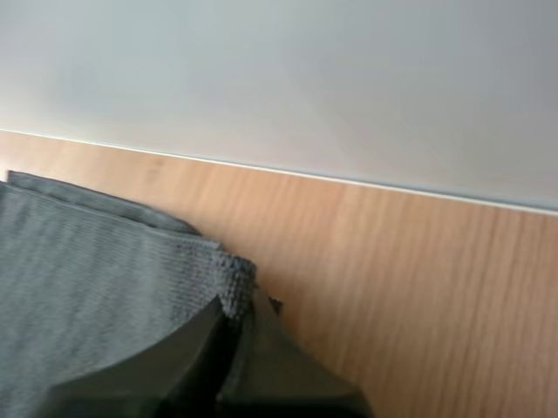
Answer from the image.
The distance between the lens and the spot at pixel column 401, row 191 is thirteen centimetres.
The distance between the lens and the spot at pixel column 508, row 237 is eleven centimetres.
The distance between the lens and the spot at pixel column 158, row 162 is twenty-two centimetres.
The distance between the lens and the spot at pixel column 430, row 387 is ten centimetres.
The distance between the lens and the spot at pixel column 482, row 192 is eleven centimetres.
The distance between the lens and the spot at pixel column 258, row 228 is sixteen centimetres.
